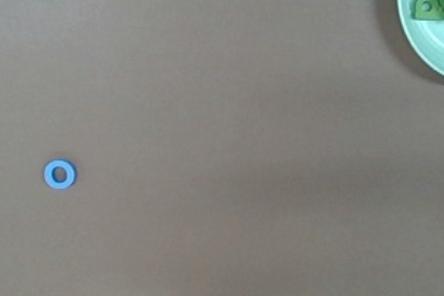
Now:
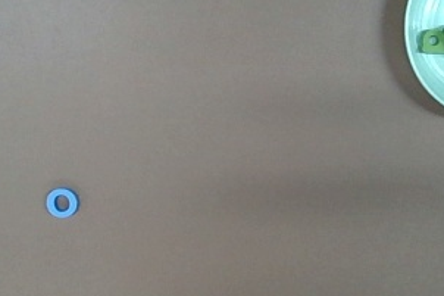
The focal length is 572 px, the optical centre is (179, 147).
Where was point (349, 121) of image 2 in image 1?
[343, 89]
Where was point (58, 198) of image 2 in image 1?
[55, 169]
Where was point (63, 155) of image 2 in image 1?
[60, 127]
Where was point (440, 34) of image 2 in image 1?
[433, 0]
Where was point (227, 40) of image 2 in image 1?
[220, 9]
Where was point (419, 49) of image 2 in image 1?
[412, 15]
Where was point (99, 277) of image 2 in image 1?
[98, 248]
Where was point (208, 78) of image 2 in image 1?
[202, 48]
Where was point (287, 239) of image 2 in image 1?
[283, 207]
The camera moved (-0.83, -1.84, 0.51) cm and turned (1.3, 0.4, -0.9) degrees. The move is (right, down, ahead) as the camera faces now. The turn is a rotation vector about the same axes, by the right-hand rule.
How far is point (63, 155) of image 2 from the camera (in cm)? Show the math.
Same point in image 1: (60, 127)
Lens distortion: small
With the camera's turn undone = (60, 127) rotated by (-1.3, -0.4, 0.9) degrees = (56, 138)
Disparity in y = 138 - 155 = -17 px
Pixels from centre = 138 - 147 = -9 px
Depth = (focal length · move down - pixels from centre · move ahead) / disparity = (572 · (-1.84) - (-9) · 0.51) / (-17) = (-1052.48 - (-4.59)) / (-17) = -1047.89 / (-17) = 61.6 cm
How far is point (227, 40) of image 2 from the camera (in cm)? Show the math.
Same point in image 1: (220, 9)
Lens distortion: small
With the camera's turn undone = (220, 9) rotated by (-1.3, -0.4, 0.9) degrees = (218, 23)
Disparity in y = 23 - 40 = -17 px
Pixels from centre = 23 - 147 = -124 px
Depth = (focal length · move down - pixels from centre · move ahead) / disparity = (572 · (-1.84) - (-124) · 0.51) / (-17) = (-1052.48 - (-63.24)) / (-17) = -989.24 / (-17) = 58.2 cm
